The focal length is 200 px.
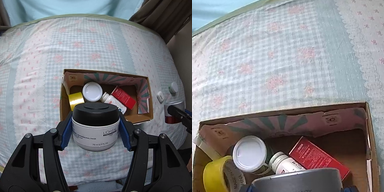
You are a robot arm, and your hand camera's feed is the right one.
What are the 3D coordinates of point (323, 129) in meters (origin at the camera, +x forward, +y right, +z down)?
(0.350, 0.064, 0.060)

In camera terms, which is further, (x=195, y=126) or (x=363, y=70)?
(x=195, y=126)

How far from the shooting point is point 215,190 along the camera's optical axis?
29.7 centimetres

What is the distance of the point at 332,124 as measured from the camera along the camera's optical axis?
0.33m

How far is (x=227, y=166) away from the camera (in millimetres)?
335

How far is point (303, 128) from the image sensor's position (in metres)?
0.35

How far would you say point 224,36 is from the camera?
2.149 ft

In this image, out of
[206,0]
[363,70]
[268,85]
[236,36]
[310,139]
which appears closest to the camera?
[310,139]

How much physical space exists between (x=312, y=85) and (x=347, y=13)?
0.26 m

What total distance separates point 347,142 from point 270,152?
145 mm

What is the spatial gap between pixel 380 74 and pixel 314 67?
147mm

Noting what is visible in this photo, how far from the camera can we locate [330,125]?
33.6 centimetres

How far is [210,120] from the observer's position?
36.8 centimetres

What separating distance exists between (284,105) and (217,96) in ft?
0.68

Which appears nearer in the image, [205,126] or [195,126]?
[205,126]

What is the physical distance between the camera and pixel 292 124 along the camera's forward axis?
1.121ft

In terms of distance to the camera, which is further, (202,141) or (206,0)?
(206,0)

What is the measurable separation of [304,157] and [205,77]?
42.3 cm

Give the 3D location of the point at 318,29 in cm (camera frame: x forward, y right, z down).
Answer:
(51.3, 8.0, -18.1)

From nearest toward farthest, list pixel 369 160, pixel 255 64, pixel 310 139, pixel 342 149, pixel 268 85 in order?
pixel 369 160
pixel 342 149
pixel 310 139
pixel 268 85
pixel 255 64

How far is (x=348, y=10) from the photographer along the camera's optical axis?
0.52 meters

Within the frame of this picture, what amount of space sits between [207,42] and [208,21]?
40.5 cm

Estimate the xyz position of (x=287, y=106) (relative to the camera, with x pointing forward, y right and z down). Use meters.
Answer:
(0.430, 0.000, 0.023)
